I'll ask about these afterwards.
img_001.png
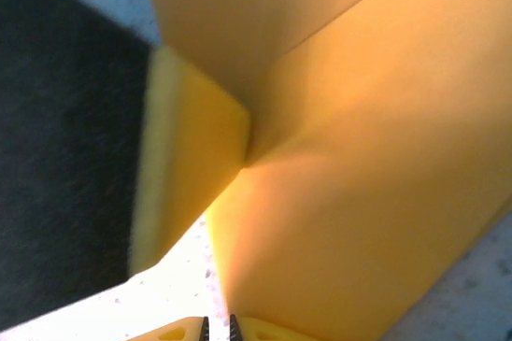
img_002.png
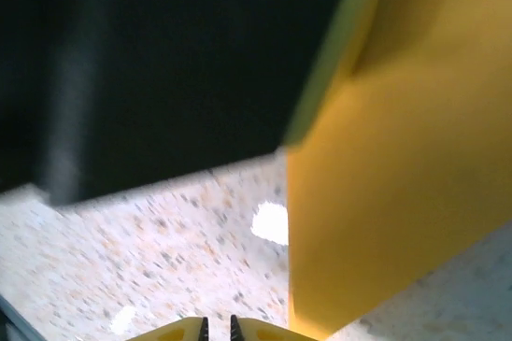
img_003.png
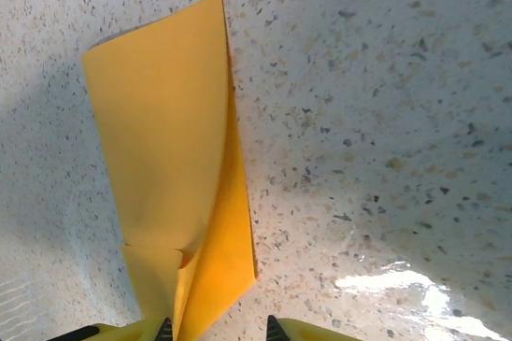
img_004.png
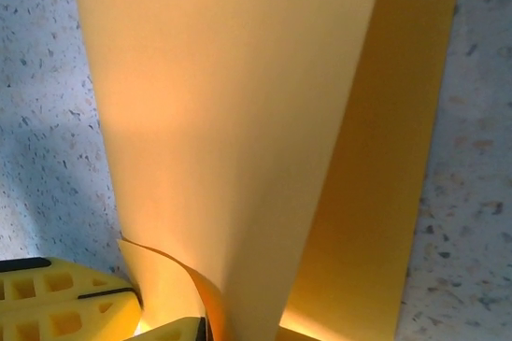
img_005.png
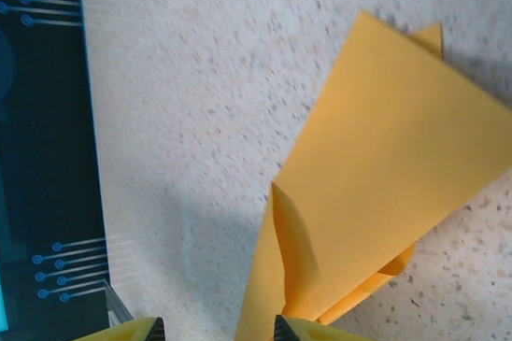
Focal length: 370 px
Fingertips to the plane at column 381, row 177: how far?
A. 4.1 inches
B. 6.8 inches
A
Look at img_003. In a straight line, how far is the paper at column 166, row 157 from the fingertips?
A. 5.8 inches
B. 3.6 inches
B
